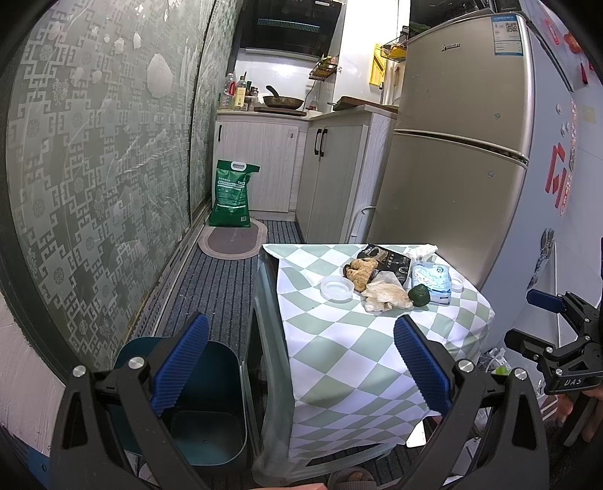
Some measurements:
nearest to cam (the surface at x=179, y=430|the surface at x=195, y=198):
the surface at x=179, y=430
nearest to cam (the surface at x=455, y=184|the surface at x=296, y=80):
the surface at x=455, y=184
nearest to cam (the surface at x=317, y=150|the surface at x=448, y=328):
the surface at x=448, y=328
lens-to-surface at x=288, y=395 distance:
163 millimeters
